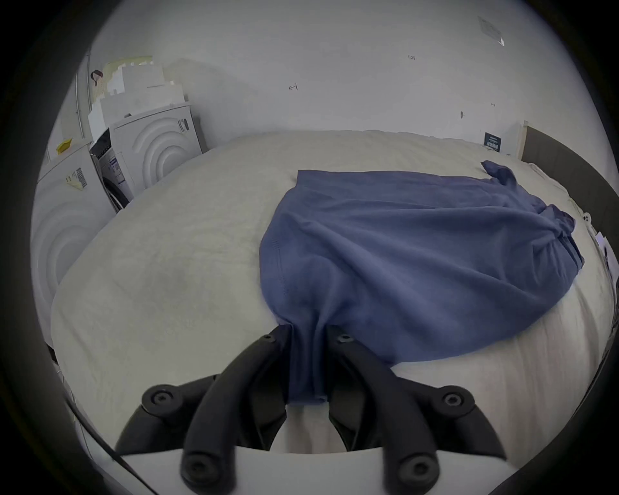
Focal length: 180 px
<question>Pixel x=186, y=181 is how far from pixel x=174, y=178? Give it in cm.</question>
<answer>The distance separating pixel x=174, y=178 and pixel x=186, y=181 is roughly 13.9 cm.</answer>
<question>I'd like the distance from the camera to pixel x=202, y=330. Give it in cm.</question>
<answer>From where the picture was taken, pixel x=202, y=330 is about 11.9 cm away.</answer>
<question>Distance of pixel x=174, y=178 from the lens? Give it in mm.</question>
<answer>The depth of pixel x=174, y=178 is 456 mm.</answer>
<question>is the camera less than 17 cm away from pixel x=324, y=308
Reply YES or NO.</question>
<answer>YES</answer>
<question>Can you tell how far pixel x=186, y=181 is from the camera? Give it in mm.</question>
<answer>Measured from the camera, pixel x=186, y=181 is 389 mm away.</answer>
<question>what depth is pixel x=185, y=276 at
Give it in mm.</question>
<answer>Pixel x=185, y=276 appears at a camera distance of 159 mm.</answer>
